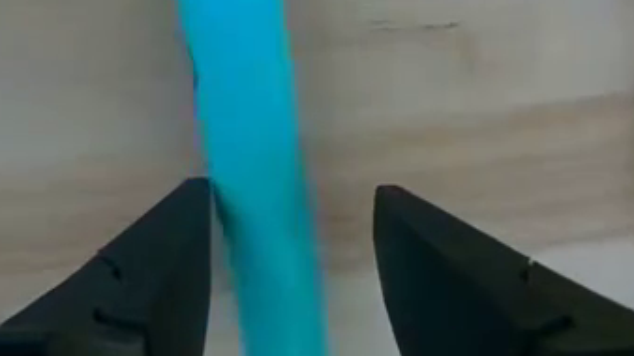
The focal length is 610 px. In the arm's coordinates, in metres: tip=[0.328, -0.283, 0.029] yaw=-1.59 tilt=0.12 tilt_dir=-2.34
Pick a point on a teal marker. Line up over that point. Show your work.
Teal marker: pixel (239, 81)
Going straight down, the gripper lands at: (299, 208)
Error right in the image ≈ -0.012 m
Error up in the image ≈ 0.028 m
Image right, in the arm's axes = (cos(yaw), sin(yaw)) = (cos(-1.59), sin(-1.59)) = (-0.019, -1.000)
Image up, in the arm's axes = (-sin(yaw), cos(yaw)) = (1.000, -0.019)
Move = error right · image right + error up · image up = -0.012 · (-0.019, -1.000) + 0.028 · (1.000, -0.019) = (0.028, 0.011) m
Goal = tip + move = (0.328, -0.283) + (0.028, 0.011) = (0.356, -0.272) m
Distance to move = √(0.028² + 0.011²) = 0.030 m
Already lined up (within 0.02 m)? 0.030 ≥ 0.02, so no
